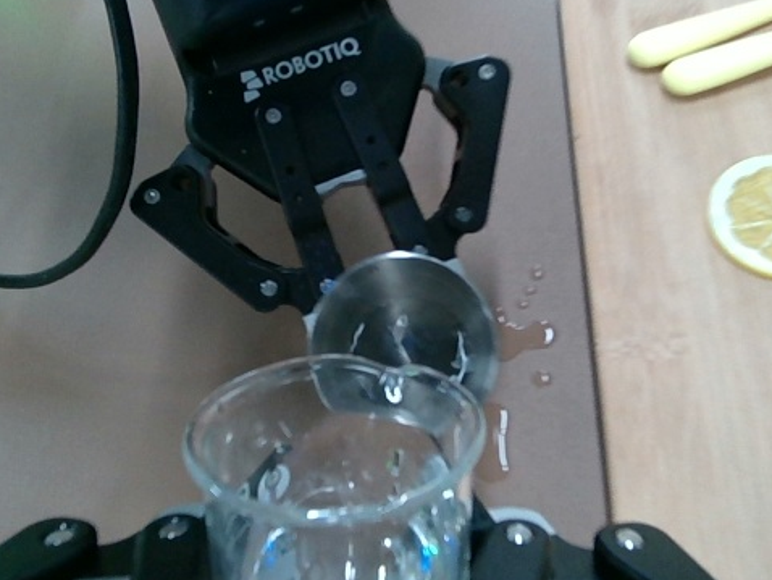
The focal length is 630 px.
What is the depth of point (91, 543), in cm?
10.9
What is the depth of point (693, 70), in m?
0.298
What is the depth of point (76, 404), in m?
0.334
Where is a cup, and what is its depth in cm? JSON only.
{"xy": [331, 461], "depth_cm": 12.9}
